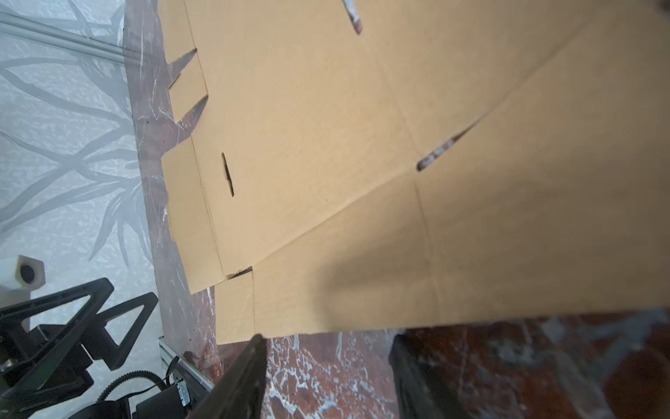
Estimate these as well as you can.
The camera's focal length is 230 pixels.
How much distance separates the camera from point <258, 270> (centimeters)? Around 17.0 cm.
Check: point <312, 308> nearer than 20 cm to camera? yep
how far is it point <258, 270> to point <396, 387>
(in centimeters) It's about 11.2 cm.
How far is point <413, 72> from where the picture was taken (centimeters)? Roughly 8.1 cm from the viewpoint.
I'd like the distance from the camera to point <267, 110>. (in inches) Estimated at 5.8 in.
